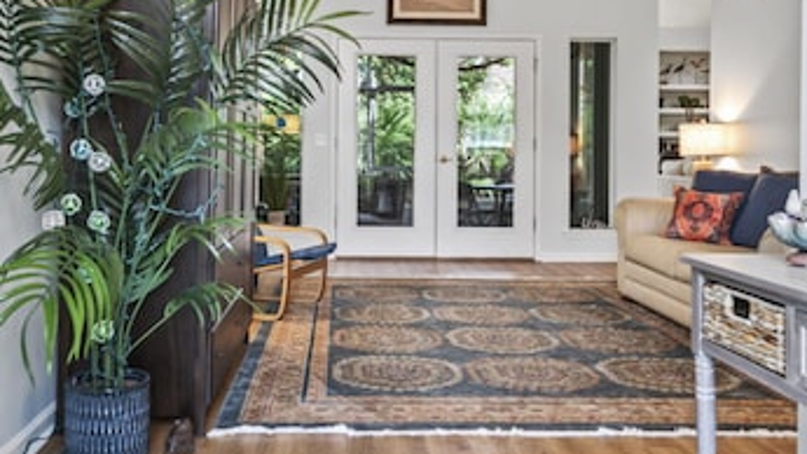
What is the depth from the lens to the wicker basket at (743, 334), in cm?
139.6
